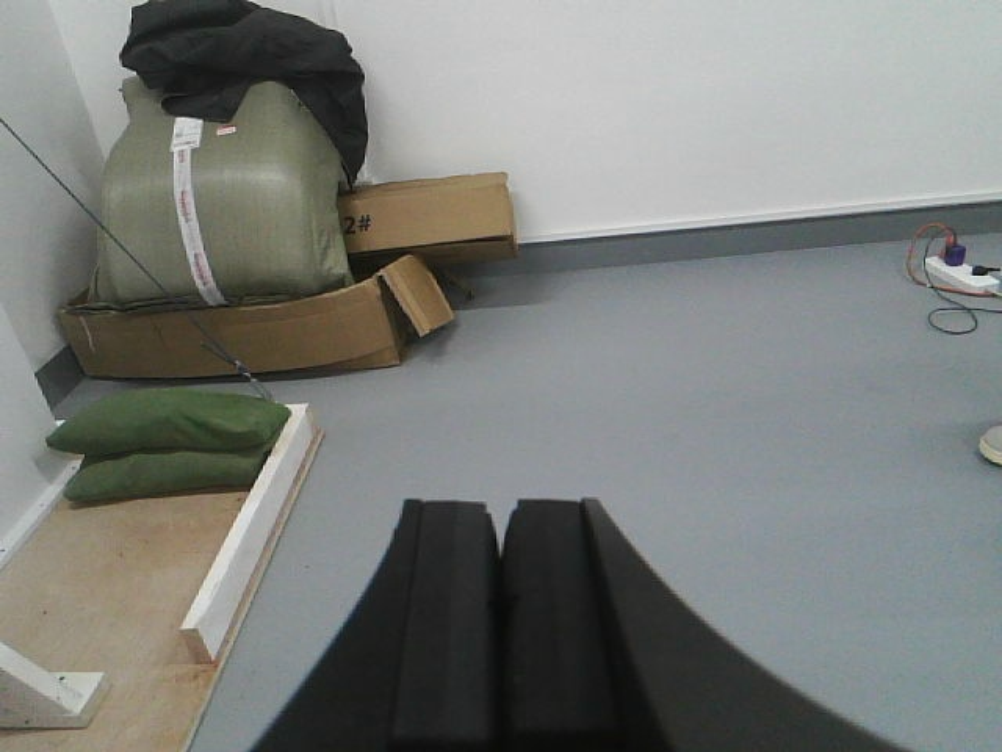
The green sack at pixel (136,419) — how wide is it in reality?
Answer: 0.13 meters
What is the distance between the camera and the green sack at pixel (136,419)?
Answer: 1.61 meters
